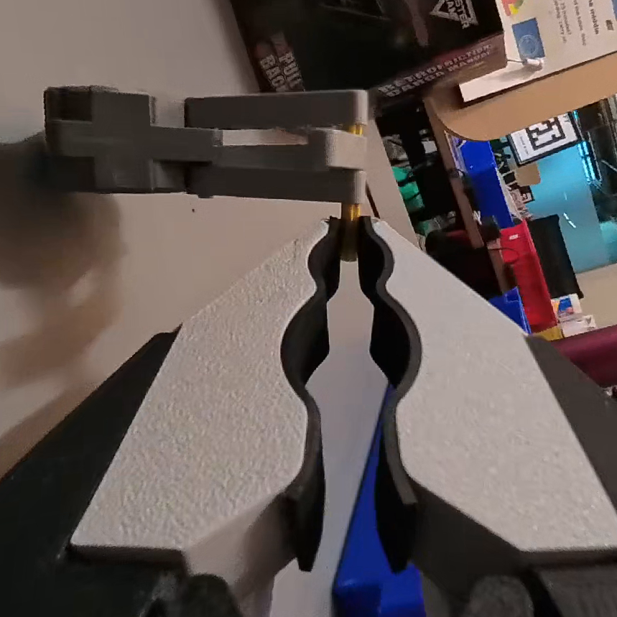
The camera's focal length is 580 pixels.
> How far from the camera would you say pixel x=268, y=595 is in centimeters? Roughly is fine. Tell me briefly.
20cm.
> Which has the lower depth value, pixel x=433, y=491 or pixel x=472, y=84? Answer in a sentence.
That's pixel x=433, y=491.
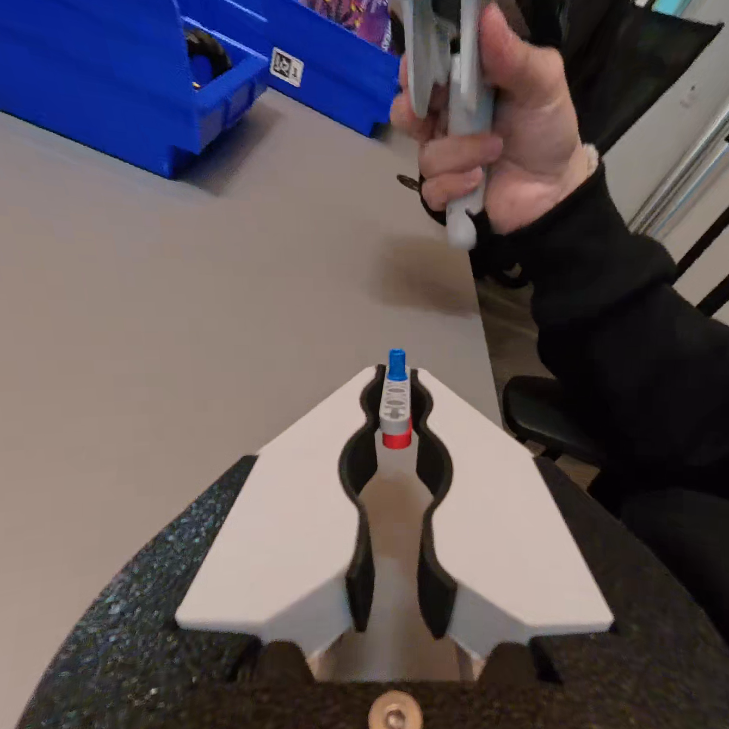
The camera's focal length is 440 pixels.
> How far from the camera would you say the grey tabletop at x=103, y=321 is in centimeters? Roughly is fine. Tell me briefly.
22cm.
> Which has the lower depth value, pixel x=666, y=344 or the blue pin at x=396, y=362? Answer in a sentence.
That's the blue pin at x=396, y=362.
